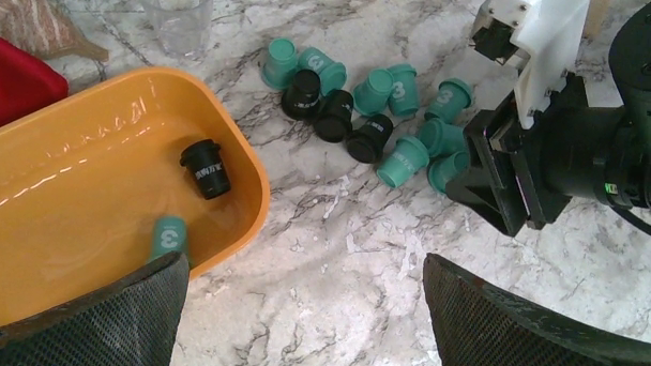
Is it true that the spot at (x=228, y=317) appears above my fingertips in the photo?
no
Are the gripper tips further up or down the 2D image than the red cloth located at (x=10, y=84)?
down
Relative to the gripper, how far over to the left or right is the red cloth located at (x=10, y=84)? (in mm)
238 mm to the left
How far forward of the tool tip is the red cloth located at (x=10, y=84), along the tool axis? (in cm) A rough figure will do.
22 cm
